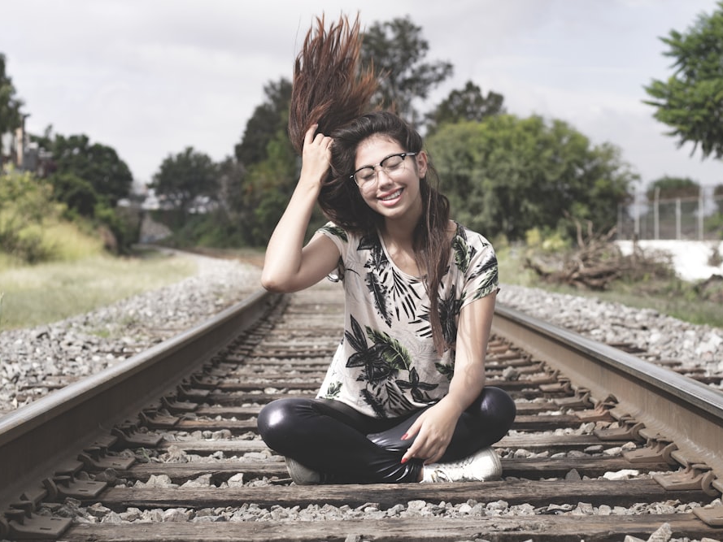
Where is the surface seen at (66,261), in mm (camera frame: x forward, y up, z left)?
(20230, 252, 7613)

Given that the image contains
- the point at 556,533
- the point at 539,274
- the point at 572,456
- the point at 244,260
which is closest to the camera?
the point at 556,533

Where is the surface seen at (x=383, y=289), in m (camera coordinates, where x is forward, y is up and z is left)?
(2.70, -0.06, -0.08)

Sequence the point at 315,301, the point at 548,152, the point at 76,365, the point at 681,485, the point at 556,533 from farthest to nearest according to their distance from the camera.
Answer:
the point at 548,152 > the point at 315,301 > the point at 76,365 > the point at 681,485 > the point at 556,533

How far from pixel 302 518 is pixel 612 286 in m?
11.2

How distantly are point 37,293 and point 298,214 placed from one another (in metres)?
9.40

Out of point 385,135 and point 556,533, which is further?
point 385,135

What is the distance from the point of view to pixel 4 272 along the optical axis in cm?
1479

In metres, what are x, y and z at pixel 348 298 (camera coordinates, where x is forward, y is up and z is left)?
(2.76, -0.10, 0.05)

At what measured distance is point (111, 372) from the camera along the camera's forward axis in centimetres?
353

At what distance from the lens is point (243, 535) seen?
6.56ft

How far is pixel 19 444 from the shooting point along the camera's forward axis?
2.46 metres

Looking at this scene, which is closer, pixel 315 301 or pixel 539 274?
pixel 315 301

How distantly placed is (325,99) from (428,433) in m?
1.16

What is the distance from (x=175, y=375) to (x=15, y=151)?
52214mm

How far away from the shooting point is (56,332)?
661 centimetres

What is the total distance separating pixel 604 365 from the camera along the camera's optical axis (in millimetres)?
3976

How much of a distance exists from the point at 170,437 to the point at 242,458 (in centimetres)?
44

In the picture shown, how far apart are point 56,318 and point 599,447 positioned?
20.5ft

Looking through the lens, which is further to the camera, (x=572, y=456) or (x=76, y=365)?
(x=76, y=365)

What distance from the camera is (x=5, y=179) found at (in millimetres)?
18993

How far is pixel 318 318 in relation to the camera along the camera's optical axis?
8.44 m

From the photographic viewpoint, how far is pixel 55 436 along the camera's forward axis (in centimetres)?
274
